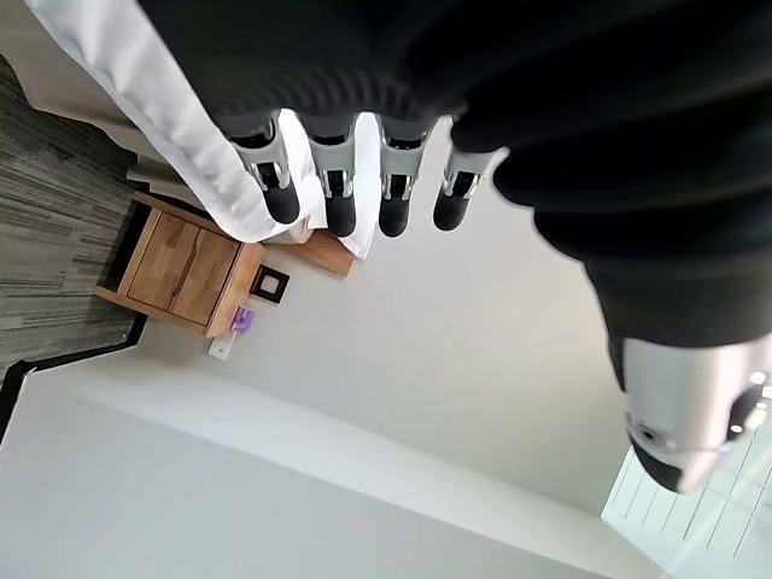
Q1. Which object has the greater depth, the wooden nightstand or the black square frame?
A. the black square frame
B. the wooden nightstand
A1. A

